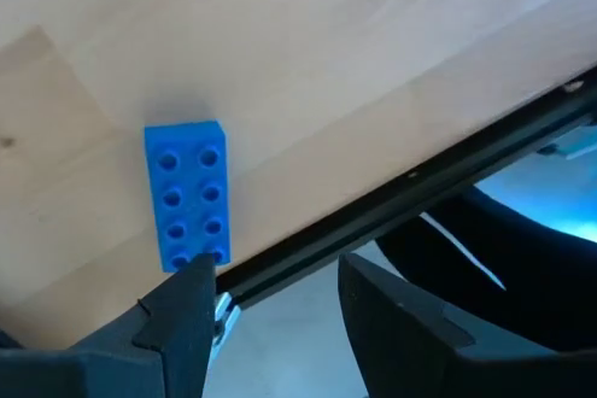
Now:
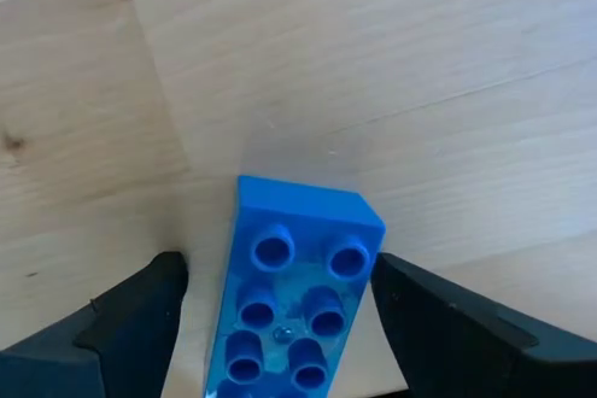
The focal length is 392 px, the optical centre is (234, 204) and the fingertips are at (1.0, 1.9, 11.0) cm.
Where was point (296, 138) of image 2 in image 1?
[169, 95]
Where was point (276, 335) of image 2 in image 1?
[186, 209]
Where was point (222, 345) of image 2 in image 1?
[160, 221]
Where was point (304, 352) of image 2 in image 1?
[205, 214]
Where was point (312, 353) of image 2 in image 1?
[209, 213]
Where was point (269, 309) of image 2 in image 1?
[177, 194]
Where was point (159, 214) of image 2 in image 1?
[106, 161]
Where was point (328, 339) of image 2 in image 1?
[214, 202]
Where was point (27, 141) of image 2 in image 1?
[14, 139]
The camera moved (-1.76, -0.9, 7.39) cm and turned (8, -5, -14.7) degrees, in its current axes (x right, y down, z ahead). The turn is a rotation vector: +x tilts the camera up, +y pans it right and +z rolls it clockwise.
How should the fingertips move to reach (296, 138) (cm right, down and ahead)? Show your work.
Match in image 1: (169, 95)
Lens distortion: small
Without the rotation = (169, 95) rotated by (-8, 5, 14.7) degrees = (227, 144)
Disparity in x = 227 − 296 = -69 px
Pixels from centre = 227 − 234 = -7 px
Depth = (focal length × move right − pixels from centre × move ahead) / disparity = (392 × (-1.76) − (-7) × 7.39) / (-69) = (-689.92 − (-51.73)) / (-69) = -638.19 / (-69) = 9.2 cm
Right of the camera = (x − centre x) × depth / focal length = (296 − 234) × 9.2 / 392 = 1.5 cm
Down from the camera = (y − centre y) × depth / focal length = (138 − 204) × 9.2 / 392 = -1.5 cm
From the fingertips = (right, down, depth) − fingertips = (1.5, -1.5, 9.2) − (1.0, 1.9, 11.0) = (0.5, -3.4, -1.8) cm
If I closed now, would that point be between the fingertips? no
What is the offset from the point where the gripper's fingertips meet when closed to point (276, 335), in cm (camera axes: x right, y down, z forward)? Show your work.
Match in image 1: (186, 209)
Lens distortion: small
Without the rotation = (186, 209) rotated by (-8, 5, 14.7) degrees = (213, 255)
Disparity in y = 255 − 335 = -80 px
Pixels from centre = 255 − 204 = 51 px
Depth = (focal length × move down − pixels from centre × move ahead) / disparity = (392 × (-0.9) − 51 × 7.39) / (-80) = (-352.8 − 376.89) / (-80) = -729.69 / (-80) = 9.1 cm
Right of the camera = (x − centre x) × depth / focal length = (276 − 234) × 9.1 / 392 = 1.0 cm
Down from the camera = (y − centre y) × depth / focal length = (335 − 204) × 9.1 / 392 = 3.0 cm
From the fingertips = (right, down, depth) − fingertips = (1.0, 3.0, 9.1) − (1.0, 1.9, 11.0) = (0.0, 1.1, -1.9) cm
If I closed now, would that point be between the fingertips? yes
